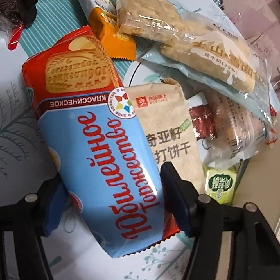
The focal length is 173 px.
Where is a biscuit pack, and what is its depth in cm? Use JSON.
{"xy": [94, 139], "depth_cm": 9.5}
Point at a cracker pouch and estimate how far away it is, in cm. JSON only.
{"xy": [167, 128], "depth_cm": 14.2}
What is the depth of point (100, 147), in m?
0.094
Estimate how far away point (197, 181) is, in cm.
13.6
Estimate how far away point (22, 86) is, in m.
0.131
